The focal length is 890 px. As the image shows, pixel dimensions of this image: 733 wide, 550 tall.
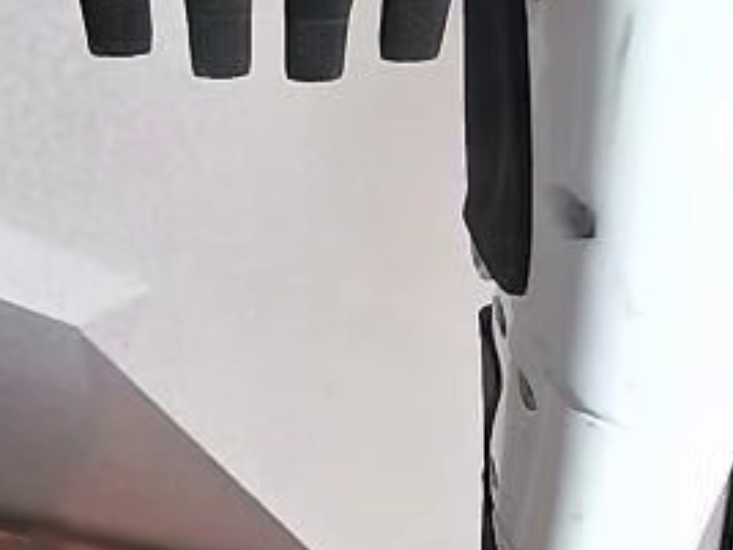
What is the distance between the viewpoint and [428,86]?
1.032m

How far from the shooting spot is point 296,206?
0.915m

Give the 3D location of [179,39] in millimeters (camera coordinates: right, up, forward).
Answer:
(-173, 214, 772)

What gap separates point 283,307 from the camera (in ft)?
3.033

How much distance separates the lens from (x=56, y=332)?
687 mm

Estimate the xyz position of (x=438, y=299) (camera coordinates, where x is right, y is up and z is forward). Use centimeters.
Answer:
(8.4, -2.8, 110.5)

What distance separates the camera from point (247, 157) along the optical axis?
85.8 centimetres

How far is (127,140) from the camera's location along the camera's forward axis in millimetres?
754

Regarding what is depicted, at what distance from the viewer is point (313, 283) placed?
3.114ft

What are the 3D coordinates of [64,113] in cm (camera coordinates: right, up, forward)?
(-25.4, 13.3, 70.4)

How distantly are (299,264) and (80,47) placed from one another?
0.335 meters

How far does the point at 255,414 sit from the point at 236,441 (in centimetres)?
3.3

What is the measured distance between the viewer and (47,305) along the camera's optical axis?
727mm

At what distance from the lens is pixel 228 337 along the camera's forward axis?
2.880 feet
